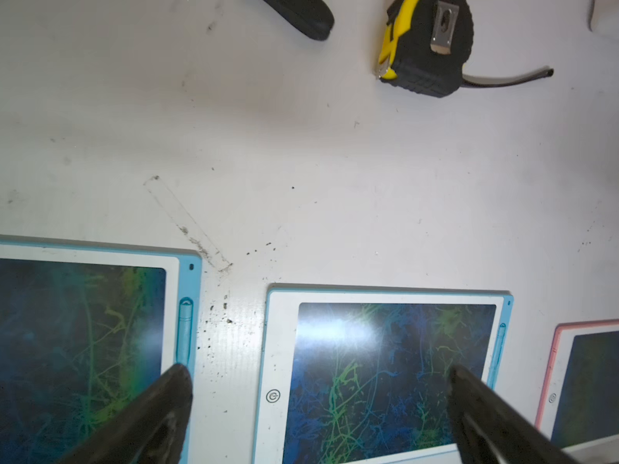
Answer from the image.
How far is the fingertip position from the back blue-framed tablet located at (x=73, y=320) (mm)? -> My estimate: 205 millimeters.
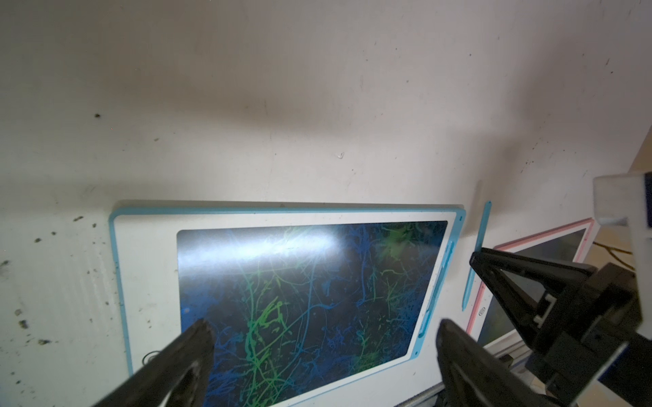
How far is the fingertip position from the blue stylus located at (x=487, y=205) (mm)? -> My estimate: 251 millimeters.
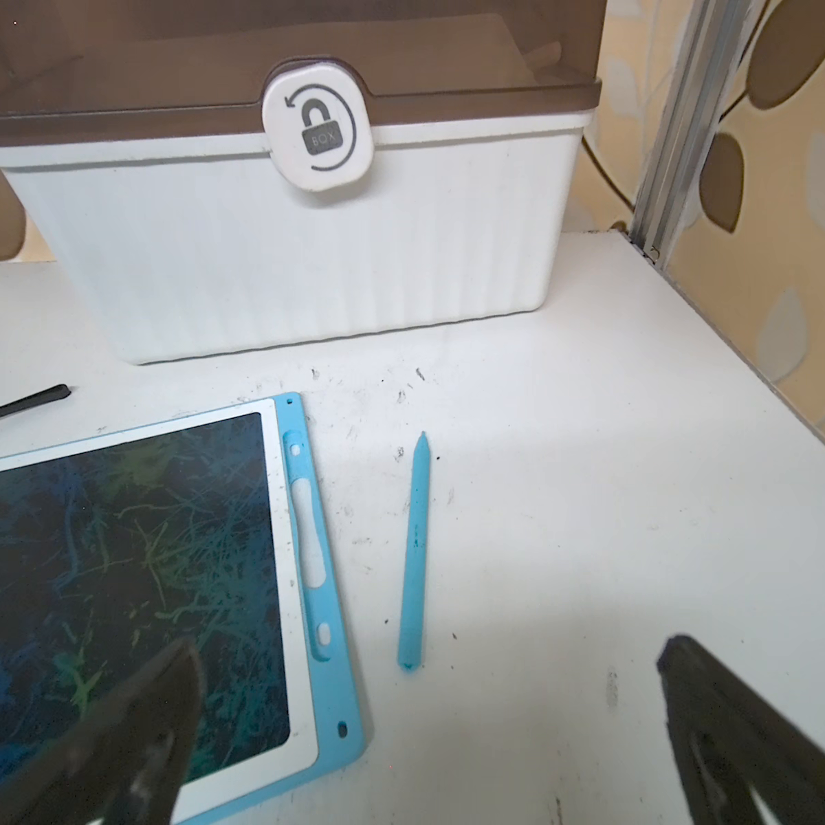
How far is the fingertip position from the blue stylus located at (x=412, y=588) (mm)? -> My estimate: 105 millimeters.
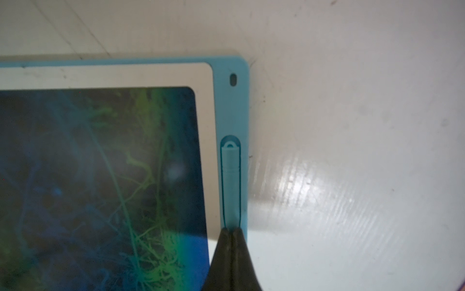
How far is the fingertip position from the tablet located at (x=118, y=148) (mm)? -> My estimate: 76 millimeters.
